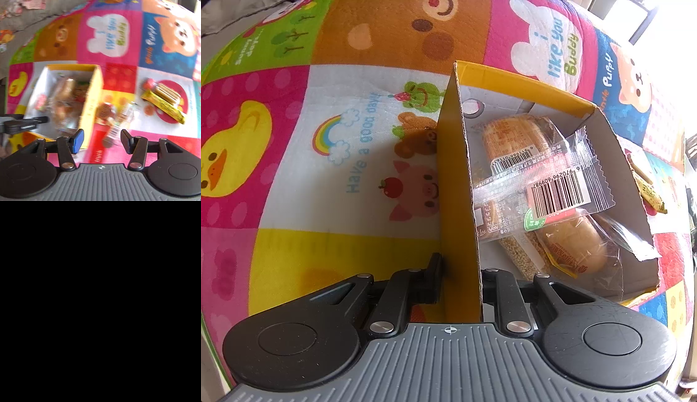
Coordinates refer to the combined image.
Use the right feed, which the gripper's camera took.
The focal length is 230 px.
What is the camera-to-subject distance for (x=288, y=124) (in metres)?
0.19

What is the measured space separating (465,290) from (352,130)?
180 millimetres

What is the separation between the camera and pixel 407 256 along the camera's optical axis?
0.532 feet

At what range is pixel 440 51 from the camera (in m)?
0.23

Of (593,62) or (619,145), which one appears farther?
(593,62)

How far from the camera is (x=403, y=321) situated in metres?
0.06

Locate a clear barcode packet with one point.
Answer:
(558, 189)

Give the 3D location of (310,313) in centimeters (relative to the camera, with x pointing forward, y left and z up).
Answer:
(5.8, 4.5, -3.6)

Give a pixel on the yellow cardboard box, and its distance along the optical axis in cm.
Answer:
[457,185], 12.6 cm

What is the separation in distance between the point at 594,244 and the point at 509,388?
0.451ft

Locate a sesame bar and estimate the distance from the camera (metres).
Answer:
(521, 253), 0.162 metres

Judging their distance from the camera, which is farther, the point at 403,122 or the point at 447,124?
the point at 403,122

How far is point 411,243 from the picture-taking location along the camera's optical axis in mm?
168

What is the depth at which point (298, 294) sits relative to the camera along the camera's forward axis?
0.418 ft

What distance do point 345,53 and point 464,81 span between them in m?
0.15

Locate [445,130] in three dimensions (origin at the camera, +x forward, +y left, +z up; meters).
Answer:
(0.171, 0.004, 0.055)

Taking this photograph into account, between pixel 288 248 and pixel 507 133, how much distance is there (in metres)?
0.20

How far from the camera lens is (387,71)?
22.1 centimetres

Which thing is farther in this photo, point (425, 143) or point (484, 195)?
point (425, 143)

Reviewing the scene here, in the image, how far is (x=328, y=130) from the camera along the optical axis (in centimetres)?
19.4
